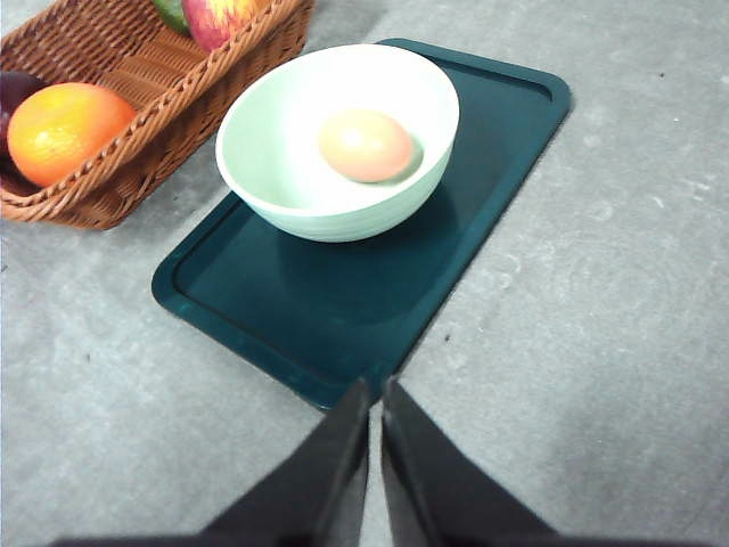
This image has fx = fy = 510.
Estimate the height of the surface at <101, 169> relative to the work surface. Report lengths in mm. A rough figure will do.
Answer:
about 63 mm
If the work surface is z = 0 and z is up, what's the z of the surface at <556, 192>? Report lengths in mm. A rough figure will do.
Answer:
about 0 mm
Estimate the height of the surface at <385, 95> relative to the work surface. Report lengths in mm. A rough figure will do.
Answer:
about 38 mm
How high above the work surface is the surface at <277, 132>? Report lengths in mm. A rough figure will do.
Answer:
about 37 mm
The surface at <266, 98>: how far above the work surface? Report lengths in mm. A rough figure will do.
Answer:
about 55 mm
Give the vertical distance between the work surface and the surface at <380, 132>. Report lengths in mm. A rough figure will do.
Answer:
about 41 mm
